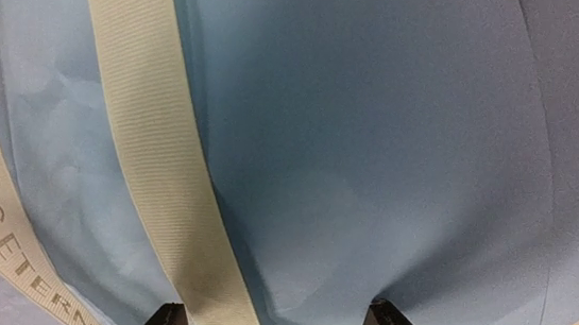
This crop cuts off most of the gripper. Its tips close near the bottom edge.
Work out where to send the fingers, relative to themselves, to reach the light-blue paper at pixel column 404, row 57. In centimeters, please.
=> 2.3 cm to the right, 7.2 cm up and 0.6 cm forward in the hand's frame.
